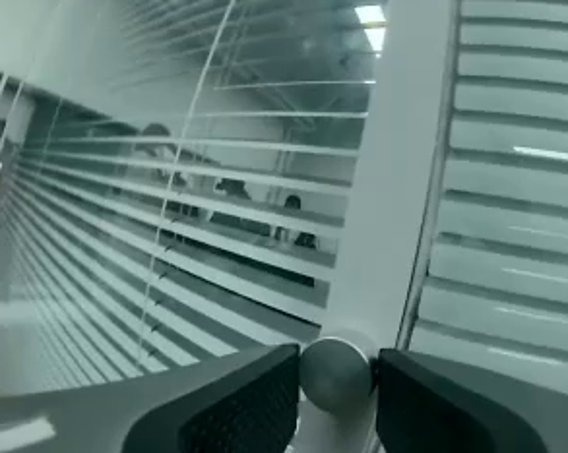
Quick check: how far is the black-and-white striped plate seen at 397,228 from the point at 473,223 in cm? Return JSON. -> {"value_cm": null}
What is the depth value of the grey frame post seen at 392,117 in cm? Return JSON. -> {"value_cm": 11.0}
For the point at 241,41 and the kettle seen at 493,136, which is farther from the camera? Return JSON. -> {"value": null}
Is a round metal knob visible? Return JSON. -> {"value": true}
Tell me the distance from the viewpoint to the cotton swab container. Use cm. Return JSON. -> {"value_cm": null}
